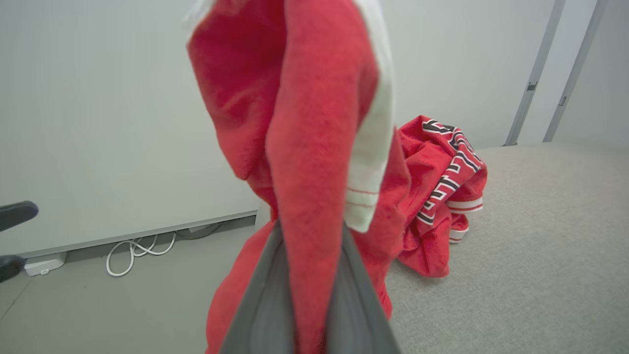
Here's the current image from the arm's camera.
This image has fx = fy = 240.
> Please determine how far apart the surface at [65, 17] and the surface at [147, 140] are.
It comes to 302 mm.
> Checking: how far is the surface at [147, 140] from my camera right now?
It's 632 mm away.
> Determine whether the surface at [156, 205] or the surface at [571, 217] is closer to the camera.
I'd say the surface at [571, 217].
